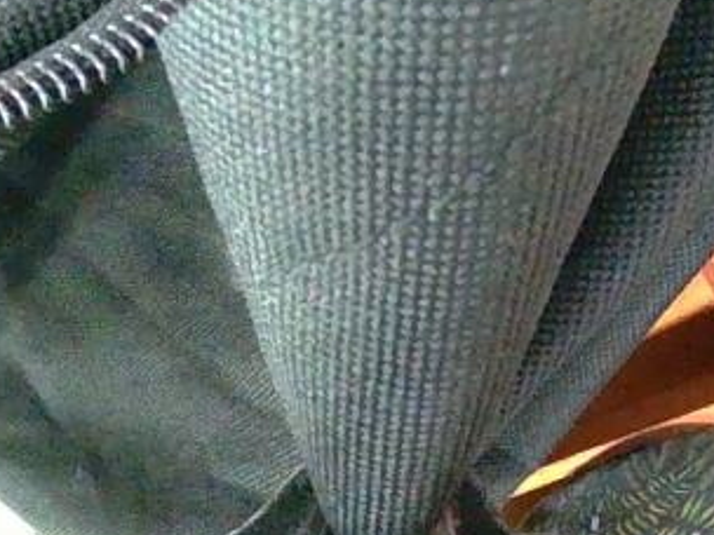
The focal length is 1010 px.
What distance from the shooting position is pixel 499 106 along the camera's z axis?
82 mm

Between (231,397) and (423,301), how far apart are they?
10.5 centimetres

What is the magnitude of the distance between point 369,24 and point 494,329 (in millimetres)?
34

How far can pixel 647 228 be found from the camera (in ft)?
0.400

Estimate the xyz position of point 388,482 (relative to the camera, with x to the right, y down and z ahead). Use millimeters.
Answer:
(4, 23, 106)

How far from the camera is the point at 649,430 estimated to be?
184mm

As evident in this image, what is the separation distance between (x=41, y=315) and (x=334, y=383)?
0.138m

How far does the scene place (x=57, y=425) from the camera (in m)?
0.221

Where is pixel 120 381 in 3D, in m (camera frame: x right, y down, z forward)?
(-0.047, 0.023, 0.207)

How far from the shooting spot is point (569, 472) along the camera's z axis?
0.200 m

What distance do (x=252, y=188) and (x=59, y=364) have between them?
0.140m

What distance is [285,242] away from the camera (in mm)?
94

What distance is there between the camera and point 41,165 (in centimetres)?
21.7

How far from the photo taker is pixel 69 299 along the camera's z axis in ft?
0.709

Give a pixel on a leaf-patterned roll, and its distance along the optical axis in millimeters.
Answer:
(686, 519), 165 millimeters
